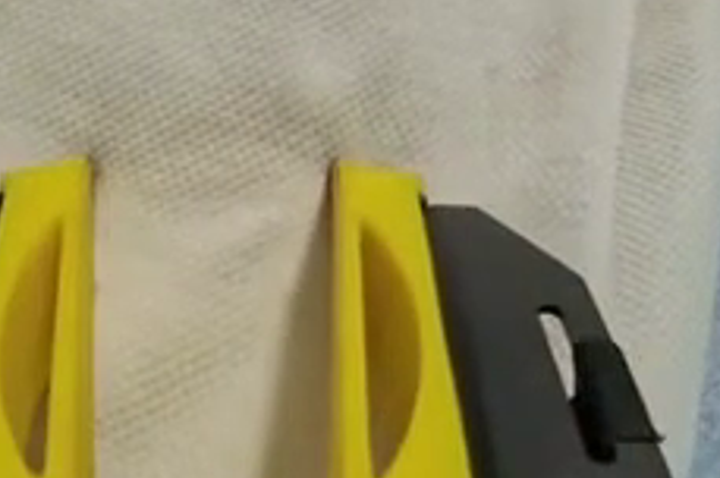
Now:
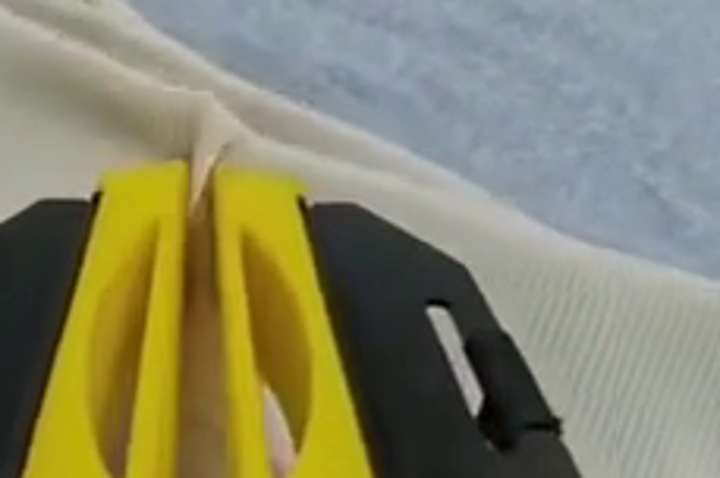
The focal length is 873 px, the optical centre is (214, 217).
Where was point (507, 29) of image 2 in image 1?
out of view
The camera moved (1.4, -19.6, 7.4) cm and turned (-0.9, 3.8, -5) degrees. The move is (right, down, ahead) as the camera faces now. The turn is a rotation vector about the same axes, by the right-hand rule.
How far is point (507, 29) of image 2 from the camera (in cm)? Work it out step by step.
Match in image 1: out of view, so can't triangulate
Depth ≈ 21.5 cm
